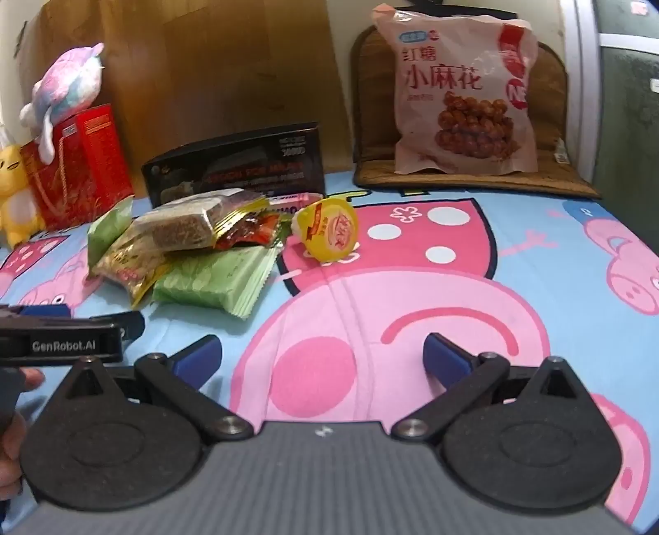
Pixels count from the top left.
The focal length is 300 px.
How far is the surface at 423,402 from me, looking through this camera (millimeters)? I'd say 125 mm.
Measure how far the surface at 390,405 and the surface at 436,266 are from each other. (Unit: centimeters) Best guess: 11.3 cm.
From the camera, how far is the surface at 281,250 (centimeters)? I'd estimate 24.7 cm.
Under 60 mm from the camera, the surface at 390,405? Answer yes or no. no
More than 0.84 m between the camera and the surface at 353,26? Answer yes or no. no
